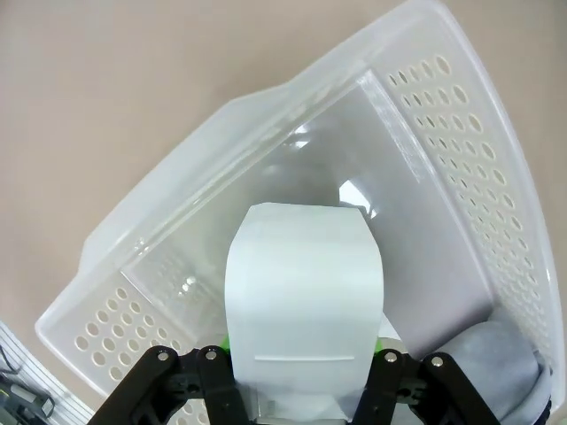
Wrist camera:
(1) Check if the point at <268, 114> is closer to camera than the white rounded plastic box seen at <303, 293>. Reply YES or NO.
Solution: NO
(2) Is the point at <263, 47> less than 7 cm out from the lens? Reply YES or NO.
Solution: NO
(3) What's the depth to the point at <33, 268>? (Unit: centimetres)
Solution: ~20.6 cm
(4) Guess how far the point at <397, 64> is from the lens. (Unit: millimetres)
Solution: ~137 mm
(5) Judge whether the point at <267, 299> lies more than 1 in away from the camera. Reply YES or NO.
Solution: YES
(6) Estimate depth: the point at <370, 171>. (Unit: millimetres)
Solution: ~156 mm
